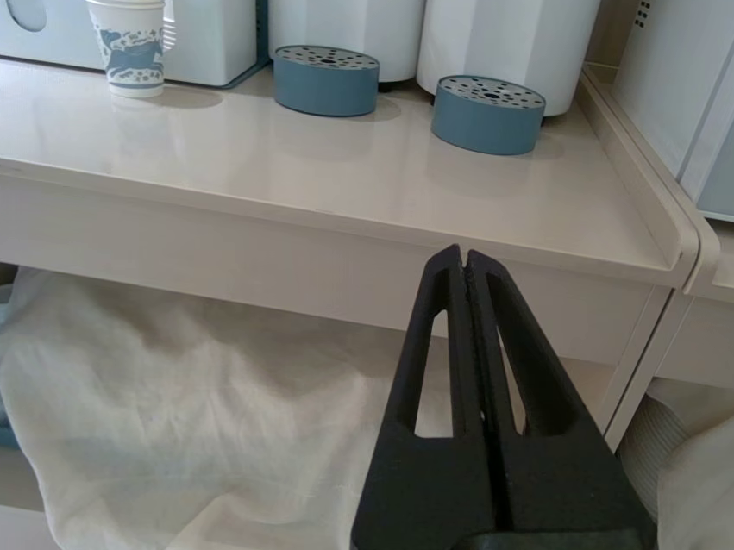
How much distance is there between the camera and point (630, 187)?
51.1 cm

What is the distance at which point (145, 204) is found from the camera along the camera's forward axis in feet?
1.48

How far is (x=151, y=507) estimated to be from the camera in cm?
74.0

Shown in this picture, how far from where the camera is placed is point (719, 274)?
0.41m

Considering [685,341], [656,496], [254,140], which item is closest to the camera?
[685,341]

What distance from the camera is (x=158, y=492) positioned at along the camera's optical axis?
751mm

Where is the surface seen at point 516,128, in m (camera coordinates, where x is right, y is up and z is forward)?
(0.153, 0.150, 0.565)

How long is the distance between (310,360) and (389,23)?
0.42m

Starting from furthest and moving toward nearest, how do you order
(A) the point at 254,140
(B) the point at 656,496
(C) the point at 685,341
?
(B) the point at 656,496 → (A) the point at 254,140 → (C) the point at 685,341

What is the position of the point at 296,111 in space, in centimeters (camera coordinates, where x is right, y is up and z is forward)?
(-7.6, 17.8, 62.3)

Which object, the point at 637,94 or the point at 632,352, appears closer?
the point at 632,352

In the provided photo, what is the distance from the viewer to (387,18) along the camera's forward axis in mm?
674

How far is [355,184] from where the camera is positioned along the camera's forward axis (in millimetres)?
479

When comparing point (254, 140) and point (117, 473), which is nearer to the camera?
point (254, 140)

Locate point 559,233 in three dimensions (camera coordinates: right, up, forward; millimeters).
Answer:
(153, 34, 435)

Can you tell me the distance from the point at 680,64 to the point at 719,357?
0.28 m

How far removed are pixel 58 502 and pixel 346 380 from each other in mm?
394

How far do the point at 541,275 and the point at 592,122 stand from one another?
1.172 feet

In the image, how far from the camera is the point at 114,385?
73.5 cm

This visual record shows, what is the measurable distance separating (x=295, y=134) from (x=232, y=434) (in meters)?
0.39

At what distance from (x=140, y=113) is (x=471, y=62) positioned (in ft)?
1.18

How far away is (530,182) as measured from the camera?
1.710 feet

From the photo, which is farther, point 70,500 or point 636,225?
point 70,500
